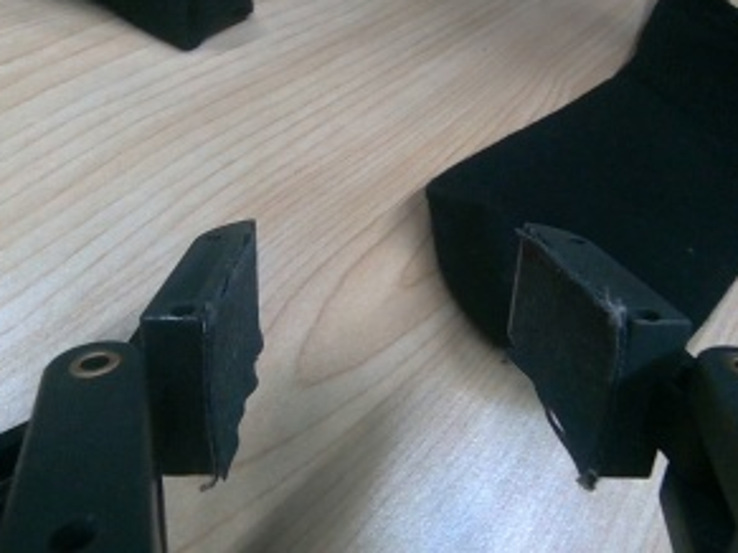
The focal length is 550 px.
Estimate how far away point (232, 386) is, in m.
0.082
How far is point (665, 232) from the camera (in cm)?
17.9
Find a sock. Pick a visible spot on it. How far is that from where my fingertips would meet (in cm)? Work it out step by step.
Where the fingertips would meet: pixel (387, 280), depth ≈ 11.2 cm
Sock: pixel (663, 168), depth ≈ 19.8 cm
Forward = object depth - fingertip depth = 19.8 - 11.2 = 8.6 cm
Right of the fingertips ≈ 10.8 cm
Down from the fingertips ≈ -3.5 cm
Total distance = √(forward² + right² + down²) = √(8.6² + 10.8² + (-3.5)²) = 14.2 cm
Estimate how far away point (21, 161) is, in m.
0.136
